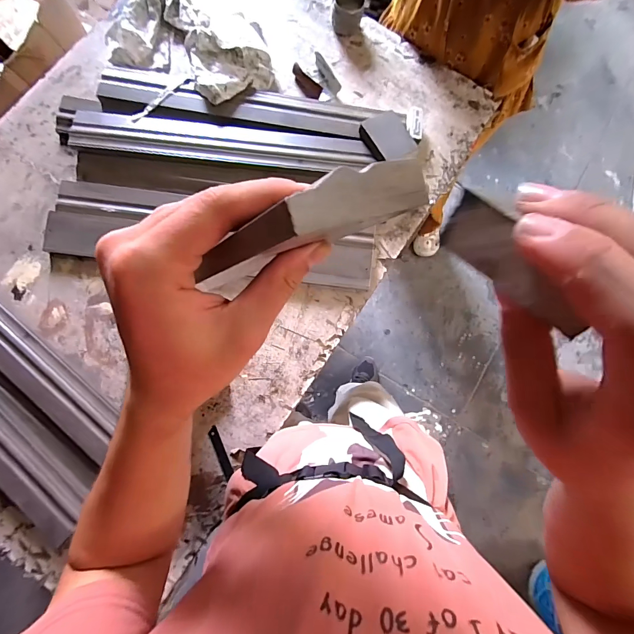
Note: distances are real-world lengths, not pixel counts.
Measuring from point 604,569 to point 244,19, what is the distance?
3.382 ft

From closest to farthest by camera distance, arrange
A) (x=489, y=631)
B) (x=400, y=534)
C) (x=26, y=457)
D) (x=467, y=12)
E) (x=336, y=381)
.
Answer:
(x=489, y=631)
(x=400, y=534)
(x=26, y=457)
(x=467, y=12)
(x=336, y=381)

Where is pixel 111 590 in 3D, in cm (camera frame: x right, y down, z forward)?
(-14.7, 19.6, 25.1)

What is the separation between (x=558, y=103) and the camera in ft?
6.050

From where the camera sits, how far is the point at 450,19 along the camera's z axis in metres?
0.685

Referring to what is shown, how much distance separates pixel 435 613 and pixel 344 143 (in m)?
0.698

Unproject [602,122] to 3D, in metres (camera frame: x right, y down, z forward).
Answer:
(1.441, -0.981, 1.765)

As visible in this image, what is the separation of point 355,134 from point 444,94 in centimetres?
25.0

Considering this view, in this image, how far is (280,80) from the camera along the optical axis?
2.409 ft

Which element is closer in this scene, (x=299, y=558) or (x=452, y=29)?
(x=299, y=558)

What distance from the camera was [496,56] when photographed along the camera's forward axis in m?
0.712

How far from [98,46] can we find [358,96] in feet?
1.858

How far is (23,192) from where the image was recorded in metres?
0.683

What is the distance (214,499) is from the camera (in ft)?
1.953

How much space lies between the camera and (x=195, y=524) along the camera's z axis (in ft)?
1.937

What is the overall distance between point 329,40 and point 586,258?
0.894 metres

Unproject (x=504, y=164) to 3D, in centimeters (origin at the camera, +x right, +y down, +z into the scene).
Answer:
(92.7, -75.6, 173.1)

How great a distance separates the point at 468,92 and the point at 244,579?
0.930 m

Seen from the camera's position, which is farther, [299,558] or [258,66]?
[258,66]

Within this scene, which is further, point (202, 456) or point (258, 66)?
point (258, 66)

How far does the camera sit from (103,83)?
695mm

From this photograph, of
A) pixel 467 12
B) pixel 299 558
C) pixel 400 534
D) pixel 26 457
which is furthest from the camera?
pixel 467 12

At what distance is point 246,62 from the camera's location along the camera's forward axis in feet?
2.291
